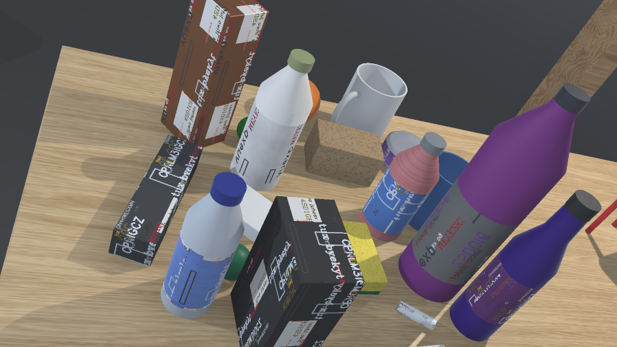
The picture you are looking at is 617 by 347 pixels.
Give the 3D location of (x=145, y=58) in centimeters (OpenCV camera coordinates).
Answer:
(-58.5, -41.2, 204.1)

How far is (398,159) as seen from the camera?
2.373 ft

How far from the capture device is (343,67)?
8.290 ft

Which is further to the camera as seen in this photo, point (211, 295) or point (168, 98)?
point (168, 98)

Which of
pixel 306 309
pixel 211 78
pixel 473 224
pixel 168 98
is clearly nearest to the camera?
pixel 306 309

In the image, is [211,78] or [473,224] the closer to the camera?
[473,224]

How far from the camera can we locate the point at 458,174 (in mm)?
831

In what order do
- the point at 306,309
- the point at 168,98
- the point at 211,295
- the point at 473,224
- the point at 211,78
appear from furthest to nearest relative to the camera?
the point at 168,98
the point at 211,78
the point at 473,224
the point at 211,295
the point at 306,309

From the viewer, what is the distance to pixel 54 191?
25.29 inches

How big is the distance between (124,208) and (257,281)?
0.207m

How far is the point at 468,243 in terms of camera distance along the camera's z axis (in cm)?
66.0

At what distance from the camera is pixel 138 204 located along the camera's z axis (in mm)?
621

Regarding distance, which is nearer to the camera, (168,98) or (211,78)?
(211,78)

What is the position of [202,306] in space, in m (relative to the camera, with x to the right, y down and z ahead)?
(-0.109, 0.136, 0.580)

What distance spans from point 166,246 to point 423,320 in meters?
0.317

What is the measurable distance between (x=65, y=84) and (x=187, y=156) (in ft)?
0.724

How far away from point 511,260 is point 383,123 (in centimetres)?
32.0

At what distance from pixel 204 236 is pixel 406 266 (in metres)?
0.322

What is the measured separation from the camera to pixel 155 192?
642 millimetres

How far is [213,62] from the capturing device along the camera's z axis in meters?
0.678

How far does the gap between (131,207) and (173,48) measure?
165.1cm

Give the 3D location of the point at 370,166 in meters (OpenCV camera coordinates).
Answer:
(0.090, -0.010, 0.824)

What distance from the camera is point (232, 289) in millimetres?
622
